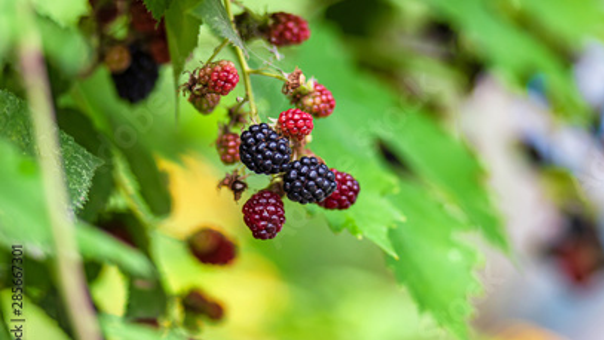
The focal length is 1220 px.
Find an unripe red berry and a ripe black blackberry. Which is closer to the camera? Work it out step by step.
Unripe red berry: pixel (264, 214), depth ≈ 42.3 cm
Ripe black blackberry: pixel (137, 76), depth ≈ 48.7 cm
Compare the depths: 42.3 < 48.7
Answer: unripe red berry
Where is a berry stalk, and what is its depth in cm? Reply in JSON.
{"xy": [241, 55], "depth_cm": 42.7}
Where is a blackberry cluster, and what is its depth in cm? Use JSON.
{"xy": [131, 40], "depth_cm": 48.6}
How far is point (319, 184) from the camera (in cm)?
41.7
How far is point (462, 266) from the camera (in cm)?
53.0
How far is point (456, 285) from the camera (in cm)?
52.1
